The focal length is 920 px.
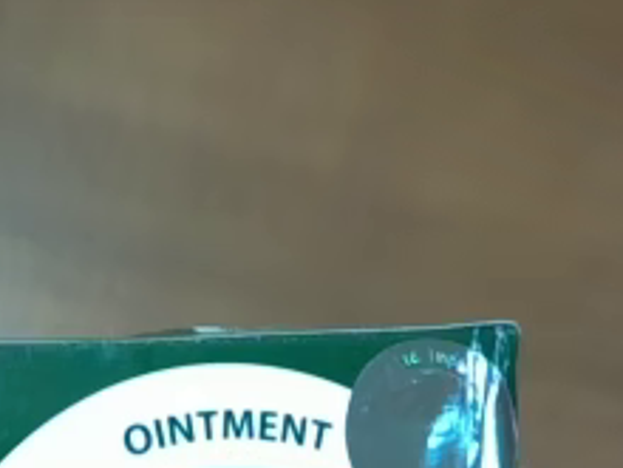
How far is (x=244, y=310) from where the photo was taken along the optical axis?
0.29 m

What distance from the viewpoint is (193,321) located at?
11.34 inches

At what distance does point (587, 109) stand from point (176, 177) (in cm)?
15.9

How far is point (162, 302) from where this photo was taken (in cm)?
28.9

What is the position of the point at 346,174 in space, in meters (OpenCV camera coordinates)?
(0.011, -0.021, 0.323)

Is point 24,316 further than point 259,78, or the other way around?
point 259,78

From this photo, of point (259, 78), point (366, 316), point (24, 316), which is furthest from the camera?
point (259, 78)

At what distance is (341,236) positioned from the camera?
312 millimetres

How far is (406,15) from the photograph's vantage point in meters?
0.36

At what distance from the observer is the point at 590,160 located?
34.7 cm

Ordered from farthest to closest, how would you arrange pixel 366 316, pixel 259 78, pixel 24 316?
pixel 259 78 > pixel 366 316 > pixel 24 316

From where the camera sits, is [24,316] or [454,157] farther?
[454,157]

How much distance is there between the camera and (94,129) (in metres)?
0.31

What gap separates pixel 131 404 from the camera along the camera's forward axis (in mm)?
81

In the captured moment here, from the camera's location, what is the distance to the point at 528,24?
1.218 ft

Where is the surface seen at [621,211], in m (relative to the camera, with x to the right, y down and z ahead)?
(0.109, -0.008, 0.339)

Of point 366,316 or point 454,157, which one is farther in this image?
point 454,157

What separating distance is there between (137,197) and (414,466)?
23.1cm

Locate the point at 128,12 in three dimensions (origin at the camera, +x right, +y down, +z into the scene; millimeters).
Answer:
(-69, -83, 336)

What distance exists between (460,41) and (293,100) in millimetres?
74

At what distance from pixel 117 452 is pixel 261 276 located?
22.0 cm

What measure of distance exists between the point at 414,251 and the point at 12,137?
0.14 meters

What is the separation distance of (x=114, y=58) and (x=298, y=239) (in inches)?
3.74
